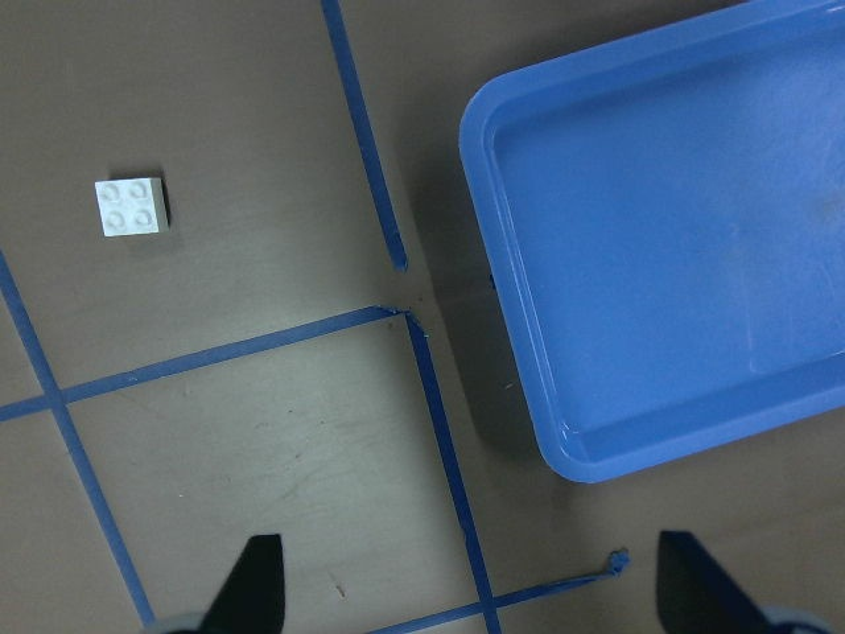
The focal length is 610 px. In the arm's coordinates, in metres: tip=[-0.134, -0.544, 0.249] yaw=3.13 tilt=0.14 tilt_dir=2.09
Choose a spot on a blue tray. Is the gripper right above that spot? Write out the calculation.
Blue tray: pixel (655, 172)
Going straight down, the gripper lands at: (417, 320)
Gap right in the image: about 0.156 m
Gap up in the image: about 0.095 m
Image right, in the arm's axes = (cos(yaw), sin(yaw)) = (cos(3.13), sin(3.13)) = (-1.000, 0.012)
Image up, in the arm's axes = (-sin(yaw), cos(yaw)) = (-0.012, -1.000)
Move = gap right * image right + gap up * image up = 0.156 * (-1.000, 0.012) + 0.095 * (-0.012, -1.000) = (-0.157, -0.093) m
Goal = tip + move = (-0.134, -0.544) + (-0.157, -0.093) = (-0.291, -0.637) m
Distance to move = sqrt((-0.157)^2 + (-0.093)^2) = 0.182 m
Lined up (within 0.02 m)? 0.182 >= 0.02, so no
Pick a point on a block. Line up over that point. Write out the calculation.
Block: pixel (130, 204)
Going straight down, the gripper lands at: (417, 320)
Gap right in the image: about -0.173 m
Gap up in the image: about 0.080 m
Image right, in the arm's axes = (cos(yaw), sin(yaw)) = (cos(3.13), sin(3.13)) = (-1.000, 0.012)
Image up, in the arm's axes = (-sin(yaw), cos(yaw)) = (-0.012, -1.000)
Move = gap right * image right + gap up * image up = -0.173 * (-1.000, 0.012) + 0.080 * (-0.012, -1.000) = (0.172, -0.082) m
Goal = tip + move = (-0.134, -0.544) + (0.172, -0.082) = (0.038, -0.626) m
Distance to move = sqrt(0.172^2 + (-0.082)^2) = 0.191 m
Lined up to begin with (within 0.02 m)? 0.191 >= 0.02, so no
